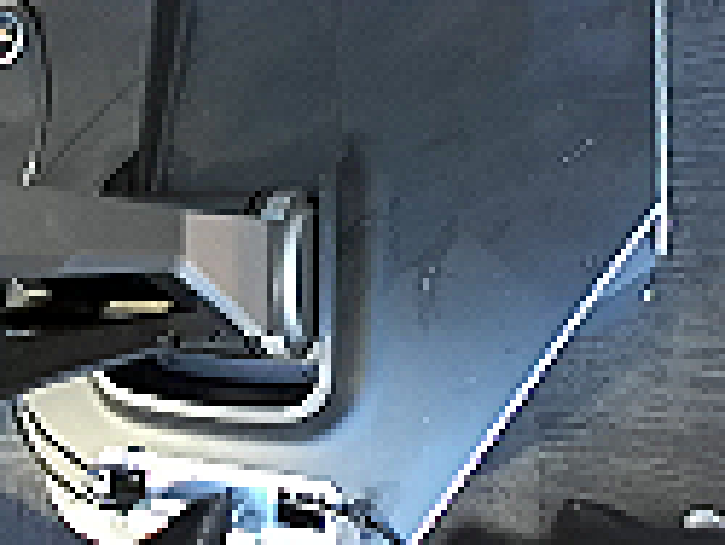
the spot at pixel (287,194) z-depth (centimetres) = 34.9
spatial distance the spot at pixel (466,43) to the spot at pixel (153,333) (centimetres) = 32.1
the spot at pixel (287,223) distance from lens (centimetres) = 33.2
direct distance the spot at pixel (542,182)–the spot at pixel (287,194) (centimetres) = 18.6
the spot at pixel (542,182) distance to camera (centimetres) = 38.5
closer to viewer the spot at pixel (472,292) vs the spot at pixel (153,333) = spot at pixel (153,333)
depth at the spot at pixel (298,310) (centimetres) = 33.9
